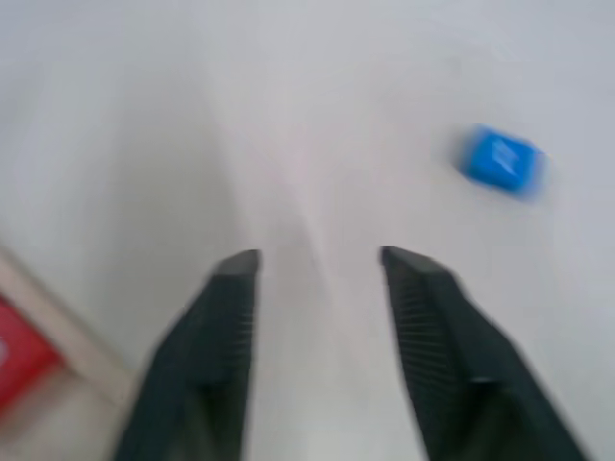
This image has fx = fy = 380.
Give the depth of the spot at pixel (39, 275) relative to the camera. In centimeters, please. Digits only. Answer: 15.8
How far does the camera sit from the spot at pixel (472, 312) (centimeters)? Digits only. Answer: 6.7
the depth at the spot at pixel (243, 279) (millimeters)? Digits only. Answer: 76
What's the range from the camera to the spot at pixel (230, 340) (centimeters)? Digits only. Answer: 6.4
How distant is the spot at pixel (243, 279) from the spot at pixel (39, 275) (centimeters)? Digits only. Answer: 12.8
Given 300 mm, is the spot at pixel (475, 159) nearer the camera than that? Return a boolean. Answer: True
